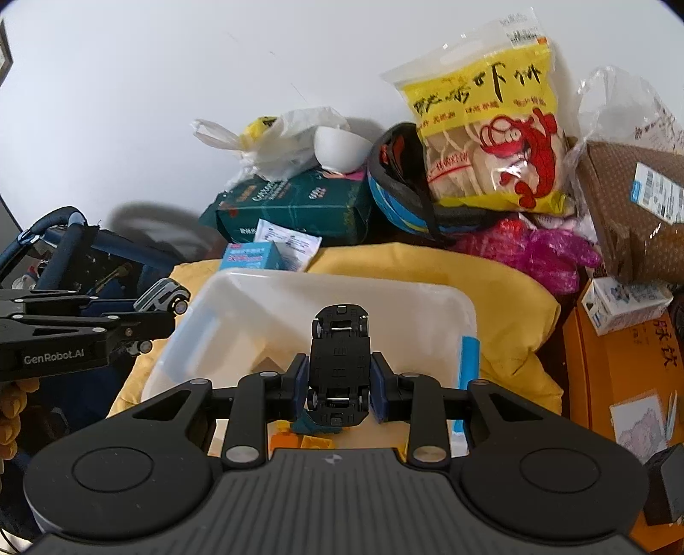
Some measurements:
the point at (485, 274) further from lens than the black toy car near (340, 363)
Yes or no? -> yes
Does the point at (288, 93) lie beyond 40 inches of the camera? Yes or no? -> no
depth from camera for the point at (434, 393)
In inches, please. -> 3.3 inches
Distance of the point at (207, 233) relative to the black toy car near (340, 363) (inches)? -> 36.3 inches
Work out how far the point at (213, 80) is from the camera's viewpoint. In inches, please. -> 21.0 inches
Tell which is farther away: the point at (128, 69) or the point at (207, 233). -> the point at (207, 233)
